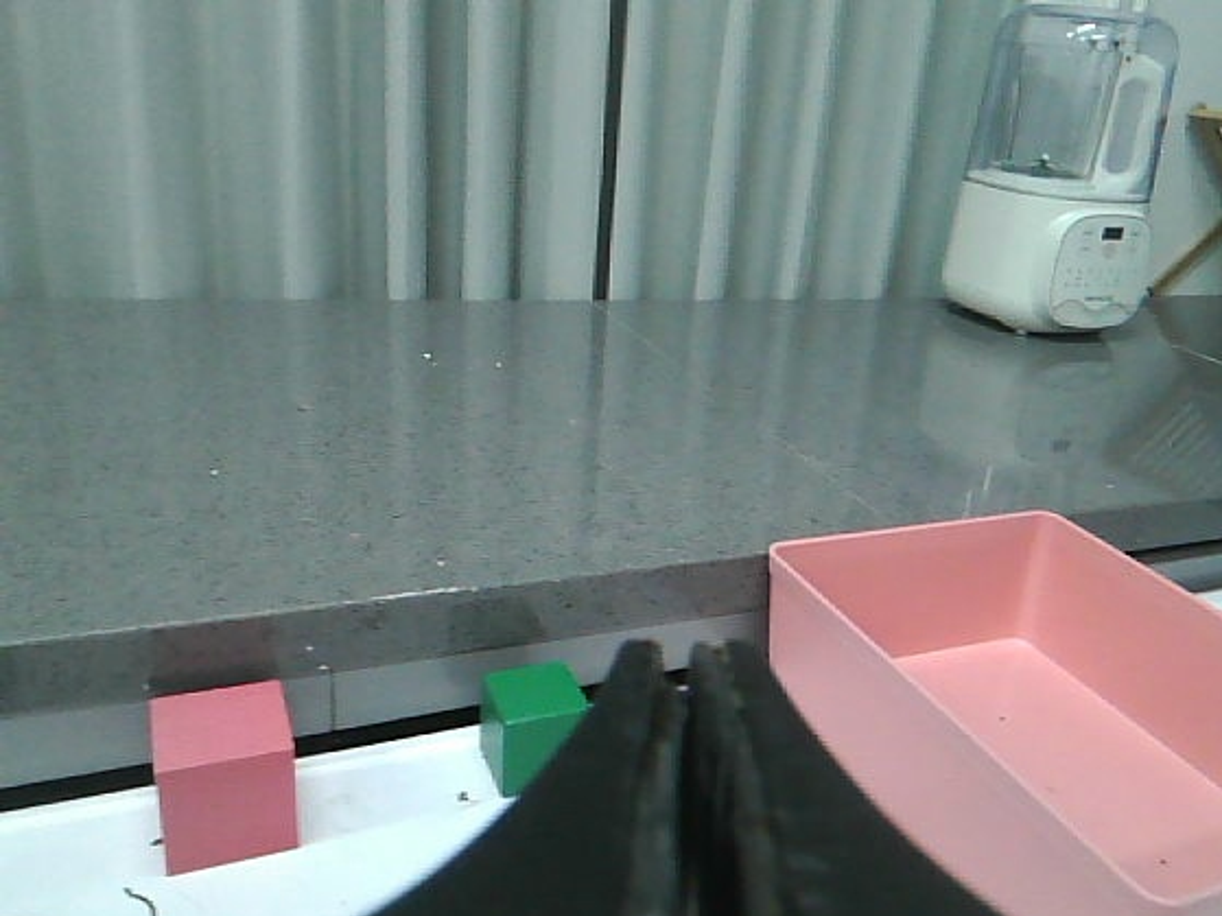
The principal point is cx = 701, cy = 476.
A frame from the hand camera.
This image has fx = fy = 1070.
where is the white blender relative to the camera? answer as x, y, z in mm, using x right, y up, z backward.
(434, 371, -1286)
